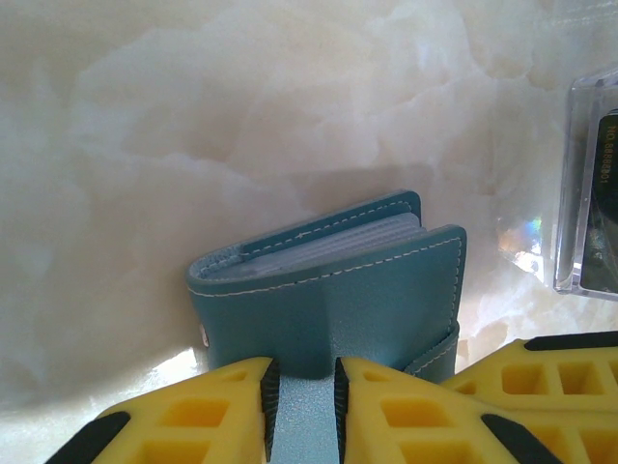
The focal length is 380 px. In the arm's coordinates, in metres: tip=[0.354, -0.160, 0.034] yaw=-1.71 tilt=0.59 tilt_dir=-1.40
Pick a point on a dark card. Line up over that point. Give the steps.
Dark card: at (601, 193)
Where the gripper would land: (305, 373)
Offset right in the image: about 0.156 m
Offset up in the image: about 0.030 m
Image right, in the arm's axes = (cos(yaw), sin(yaw)) = (cos(-1.71), sin(-1.71)) = (-0.139, -0.990)
Image up, in the arm's axes = (-sin(yaw), cos(yaw)) = (0.990, -0.139)
Move = offset right * image right + offset up * image up = 0.156 * (-0.139, -0.990) + 0.030 * (0.990, -0.139) = (0.008, -0.159) m
Target = tip + move = (0.354, -0.160) + (0.008, -0.159) = (0.362, -0.319) m
Length of the move = sqrt(0.008^2 + (-0.159)^2) = 0.159 m
Lined up to begin with (within 0.02 m)? 0.159 >= 0.02, so no
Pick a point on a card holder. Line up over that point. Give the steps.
Card holder: at (328, 290)
Where the gripper would land: (305, 373)
Offset right in the image: about 0.005 m
Offset up in the image: about 0.021 m
Image right, in the arm's axes = (cos(yaw), sin(yaw)) = (cos(-1.71), sin(-1.71)) = (-0.139, -0.990)
Image up, in the arm's axes = (-sin(yaw), cos(yaw)) = (0.990, -0.139)
Move = offset right * image right + offset up * image up = 0.005 * (-0.139, -0.990) + 0.021 * (0.990, -0.139) = (0.020, -0.008) m
Target = tip + move = (0.354, -0.160) + (0.020, -0.008) = (0.374, -0.168) m
Length of the move = sqrt(0.020^2 + (-0.008)^2) = 0.022 m
Lined up to begin with (within 0.02 m)? 0.022 >= 0.02, so no
